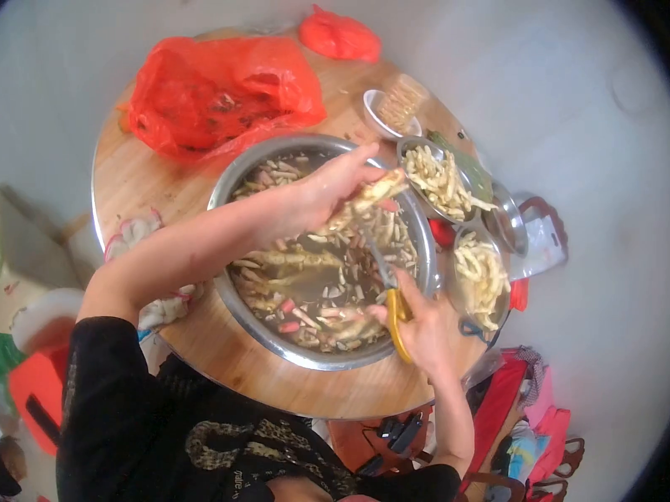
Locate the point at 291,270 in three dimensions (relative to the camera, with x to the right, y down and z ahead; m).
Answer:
(-0.059, 0.026, 0.345)

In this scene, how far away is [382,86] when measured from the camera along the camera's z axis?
77.8 centimetres

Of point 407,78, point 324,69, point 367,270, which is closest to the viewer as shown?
point 367,270

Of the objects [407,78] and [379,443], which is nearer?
[407,78]

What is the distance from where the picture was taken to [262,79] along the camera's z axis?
36.6 cm

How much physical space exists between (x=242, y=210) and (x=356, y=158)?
0.450 feet

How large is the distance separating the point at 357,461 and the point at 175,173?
0.97 meters

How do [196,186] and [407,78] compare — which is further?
[407,78]

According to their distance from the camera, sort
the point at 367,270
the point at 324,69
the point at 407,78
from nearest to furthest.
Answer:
the point at 367,270, the point at 407,78, the point at 324,69

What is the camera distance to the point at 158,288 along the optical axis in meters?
0.21

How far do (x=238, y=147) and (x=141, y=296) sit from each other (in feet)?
0.99

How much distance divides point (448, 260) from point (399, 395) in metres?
0.36

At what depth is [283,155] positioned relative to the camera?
0.38m

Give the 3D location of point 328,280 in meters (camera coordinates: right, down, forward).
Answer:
(-0.010, 0.041, 0.360)

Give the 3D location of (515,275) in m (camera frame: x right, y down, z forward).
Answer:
(0.853, 0.108, 0.987)

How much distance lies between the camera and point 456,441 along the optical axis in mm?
287

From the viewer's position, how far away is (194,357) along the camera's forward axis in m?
0.33

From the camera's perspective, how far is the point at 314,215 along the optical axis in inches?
11.00

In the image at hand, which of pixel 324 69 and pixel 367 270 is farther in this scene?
pixel 324 69

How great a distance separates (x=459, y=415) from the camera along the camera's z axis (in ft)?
0.96

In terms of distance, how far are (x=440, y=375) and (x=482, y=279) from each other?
0.31 metres

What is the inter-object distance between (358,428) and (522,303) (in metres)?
0.97

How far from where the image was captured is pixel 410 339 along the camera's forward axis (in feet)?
0.99
